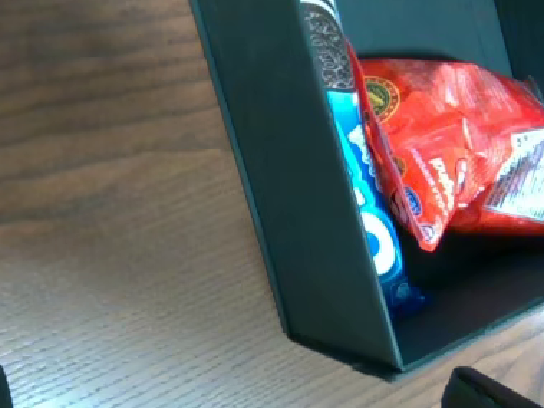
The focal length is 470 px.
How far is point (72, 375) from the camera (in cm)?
20.3
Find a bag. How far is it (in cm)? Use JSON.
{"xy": [470, 154], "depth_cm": 22.1}
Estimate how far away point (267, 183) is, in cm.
21.1
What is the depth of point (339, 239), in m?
0.170
